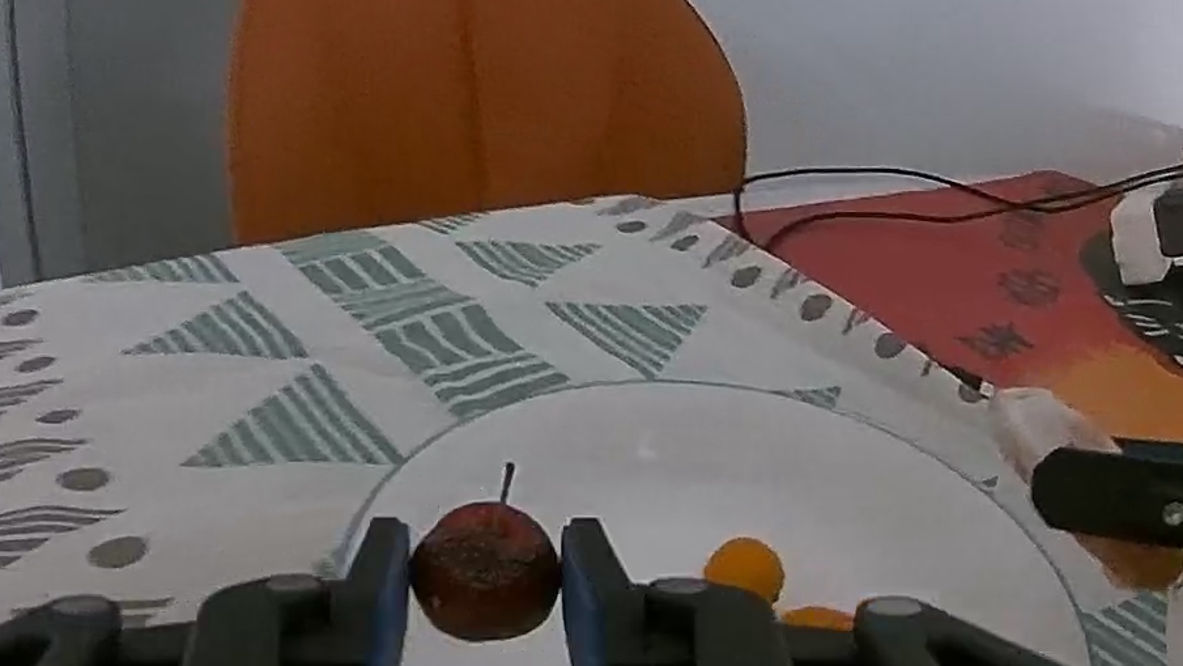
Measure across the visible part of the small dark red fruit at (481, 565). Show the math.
True span: about 2.0 cm
Edge pixels: (454, 510), (517, 636)
Apparent span = sqrt((517 - 454)^2 + (636 - 510)^2) = 141 px
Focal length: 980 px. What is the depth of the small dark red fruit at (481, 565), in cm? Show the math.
Depth = focal length * true span / apparent span = 980 * 2.0 / 141 = 13.9 cm
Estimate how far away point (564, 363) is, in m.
0.42
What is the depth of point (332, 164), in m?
0.71
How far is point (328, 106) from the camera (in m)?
0.71
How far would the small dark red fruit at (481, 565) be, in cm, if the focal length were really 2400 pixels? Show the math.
Depth = focal length * true span / apparent span = 2400 * 2.0 / 141 = 34.0 cm
